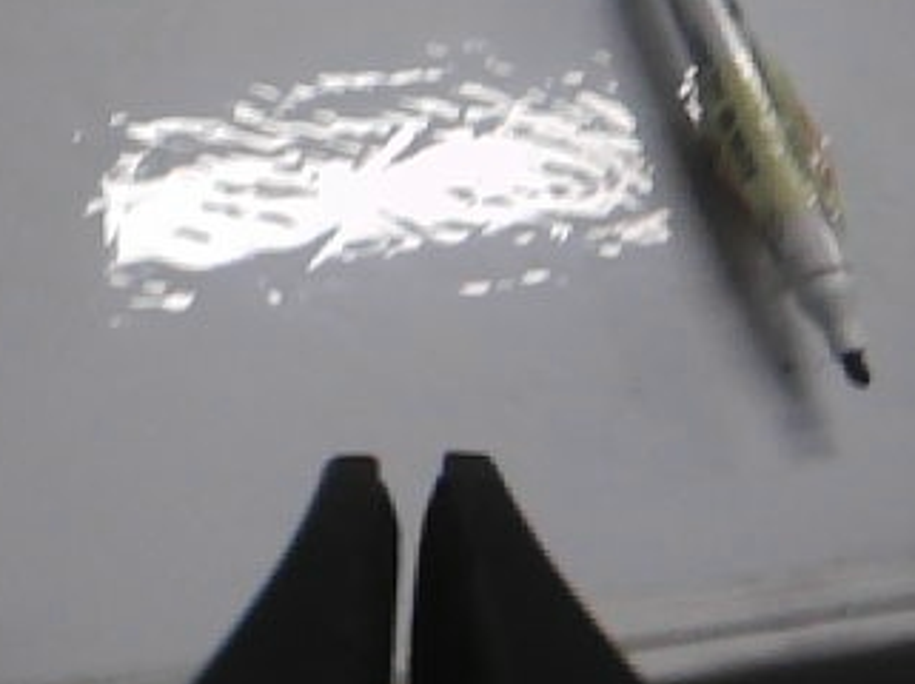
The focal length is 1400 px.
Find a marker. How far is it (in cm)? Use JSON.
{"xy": [765, 143], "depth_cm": 31.7}
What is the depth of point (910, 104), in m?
0.348
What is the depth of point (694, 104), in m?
0.335
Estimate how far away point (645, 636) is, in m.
0.272
